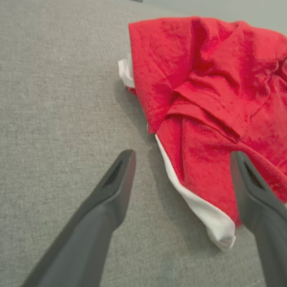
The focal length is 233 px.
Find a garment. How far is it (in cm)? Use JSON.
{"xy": [220, 101], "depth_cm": 18.0}
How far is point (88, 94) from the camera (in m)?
0.207
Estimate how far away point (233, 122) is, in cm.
17.0
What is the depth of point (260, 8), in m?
0.847
